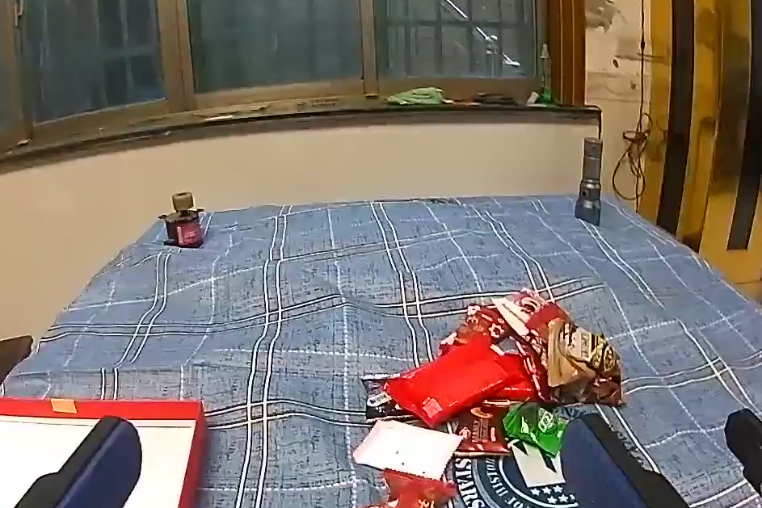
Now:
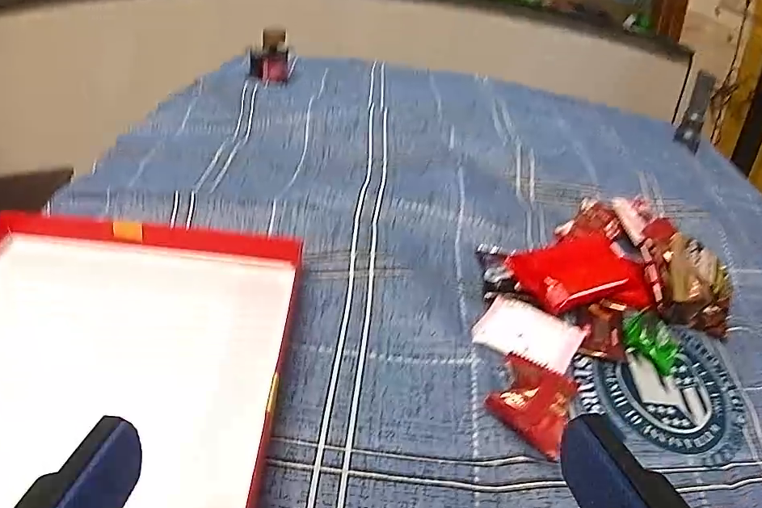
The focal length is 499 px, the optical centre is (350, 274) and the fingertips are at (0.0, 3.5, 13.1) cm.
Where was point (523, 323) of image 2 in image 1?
[401, 440]
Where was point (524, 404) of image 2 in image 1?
out of view
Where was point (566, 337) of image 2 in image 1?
[443, 444]
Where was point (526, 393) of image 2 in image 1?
[390, 504]
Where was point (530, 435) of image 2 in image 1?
out of view
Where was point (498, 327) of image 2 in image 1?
[378, 448]
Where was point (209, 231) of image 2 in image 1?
[127, 401]
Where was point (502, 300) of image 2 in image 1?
[382, 422]
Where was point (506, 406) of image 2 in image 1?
out of view
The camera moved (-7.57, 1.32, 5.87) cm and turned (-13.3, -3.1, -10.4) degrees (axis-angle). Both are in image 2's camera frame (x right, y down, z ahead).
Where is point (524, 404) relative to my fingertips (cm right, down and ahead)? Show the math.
Match in image 1: out of view, so can't triangulate
Depth ≈ 26.7 cm
Right of the camera ≈ 9.9 cm
Down from the camera ≈ 7.4 cm
From the fingertips = (right, down, depth) − fingertips = (9.9, 7.4, 26.7) − (0.0, 3.5, 13.1) = (9.9, 3.9, 13.6) cm
Between the fingers? no
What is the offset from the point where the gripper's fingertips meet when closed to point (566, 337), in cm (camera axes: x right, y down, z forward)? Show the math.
Match in image 1: (443, 444)
Lens distortion: too large to triangulate
Depth ≈ 32.1 cm
Right of the camera ≈ 15.0 cm
Down from the camera ≈ 4.4 cm
From the fingertips = (right, down, depth) − fingertips = (15.0, 4.4, 32.1) − (0.0, 3.5, 13.1) = (15.0, 0.9, 19.0) cm
Between the fingers? no
